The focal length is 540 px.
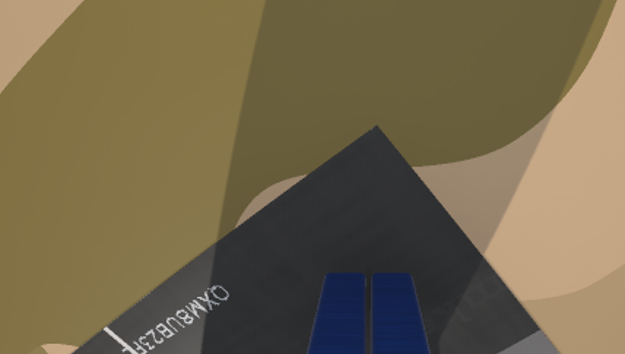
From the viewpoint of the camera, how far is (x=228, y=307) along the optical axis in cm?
13.2

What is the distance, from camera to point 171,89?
108 mm

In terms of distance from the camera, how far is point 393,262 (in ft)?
0.398

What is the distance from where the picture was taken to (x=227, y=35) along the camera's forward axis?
0.102 m
